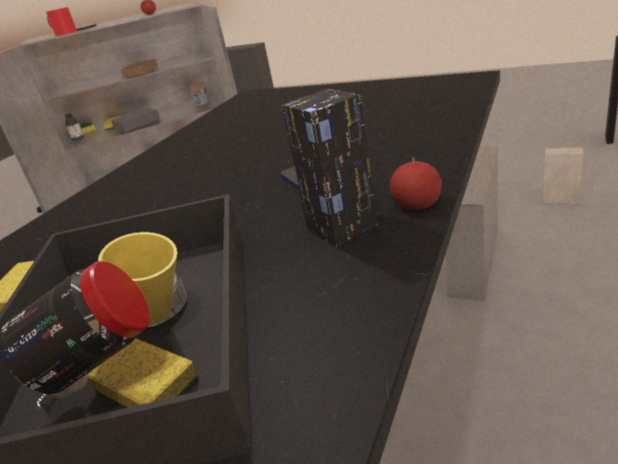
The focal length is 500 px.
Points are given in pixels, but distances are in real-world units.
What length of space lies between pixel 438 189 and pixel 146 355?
44.3cm

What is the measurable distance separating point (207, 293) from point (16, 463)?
286mm

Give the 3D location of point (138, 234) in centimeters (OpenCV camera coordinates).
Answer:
(-19.0, 0.2, 55.5)

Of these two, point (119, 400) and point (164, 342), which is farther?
point (164, 342)

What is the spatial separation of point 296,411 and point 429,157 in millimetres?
574

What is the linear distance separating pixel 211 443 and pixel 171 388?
0.083 metres

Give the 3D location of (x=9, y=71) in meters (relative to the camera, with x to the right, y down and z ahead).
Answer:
(-1.113, -0.598, 1.839)

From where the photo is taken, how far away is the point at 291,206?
2.703ft

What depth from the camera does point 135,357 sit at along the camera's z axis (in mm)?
516

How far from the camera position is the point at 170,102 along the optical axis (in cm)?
254.9

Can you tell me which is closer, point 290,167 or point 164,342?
point 164,342

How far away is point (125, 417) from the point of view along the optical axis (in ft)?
1.285

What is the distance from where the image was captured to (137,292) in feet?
1.568

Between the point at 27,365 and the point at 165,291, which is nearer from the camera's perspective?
the point at 27,365

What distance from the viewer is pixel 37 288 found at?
2.069ft

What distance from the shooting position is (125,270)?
56.4 centimetres

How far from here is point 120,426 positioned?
15.56 inches
